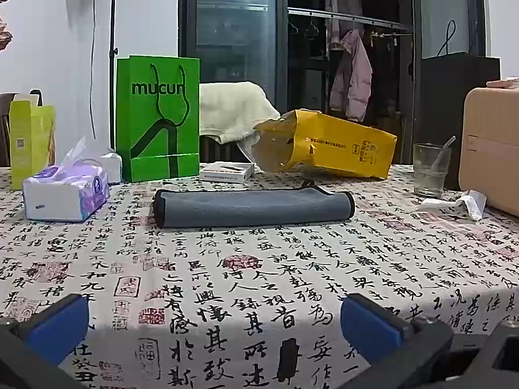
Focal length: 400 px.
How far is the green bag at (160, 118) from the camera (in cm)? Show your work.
Real size ≈ 18.9 cm
Endpoints: (115, 118), (198, 118)
Apparent size = 198 − 115 = 83 px
Depth = focal length × real size ÷ apparent size = 400 × 18.9 ÷ 83 = 91.1 cm
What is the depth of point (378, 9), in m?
3.582
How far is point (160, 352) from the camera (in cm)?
30.9
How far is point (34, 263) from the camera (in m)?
0.410
